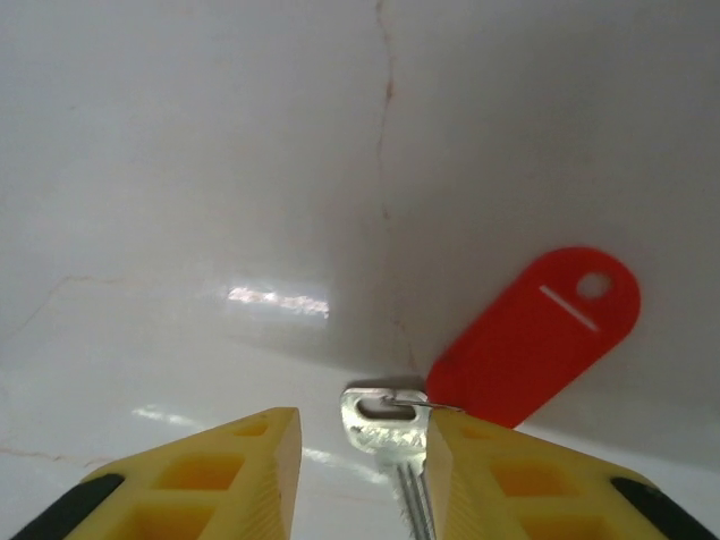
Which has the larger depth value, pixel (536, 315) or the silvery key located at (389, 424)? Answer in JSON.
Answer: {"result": "silvery key located at (389, 424)"}
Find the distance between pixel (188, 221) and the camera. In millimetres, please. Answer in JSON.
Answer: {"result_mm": 103}
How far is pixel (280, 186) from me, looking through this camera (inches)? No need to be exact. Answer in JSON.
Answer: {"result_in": 4}
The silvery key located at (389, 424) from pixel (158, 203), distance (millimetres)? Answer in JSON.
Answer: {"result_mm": 76}
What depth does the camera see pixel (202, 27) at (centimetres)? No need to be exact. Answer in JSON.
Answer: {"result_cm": 9}
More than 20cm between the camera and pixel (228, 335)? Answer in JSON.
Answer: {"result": false}
